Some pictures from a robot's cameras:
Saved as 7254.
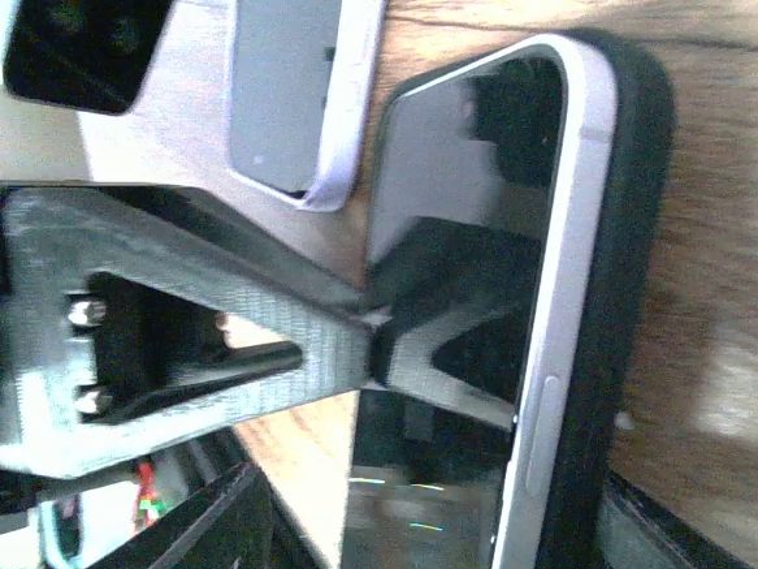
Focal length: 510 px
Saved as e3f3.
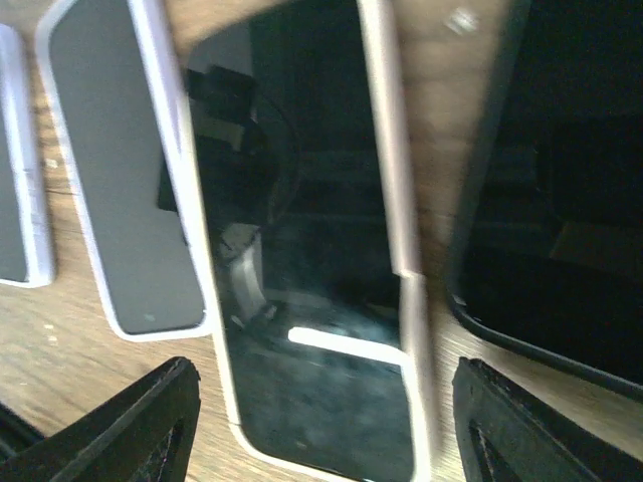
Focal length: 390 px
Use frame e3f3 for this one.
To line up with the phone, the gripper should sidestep left.
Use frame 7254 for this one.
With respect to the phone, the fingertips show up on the left side of the frame.
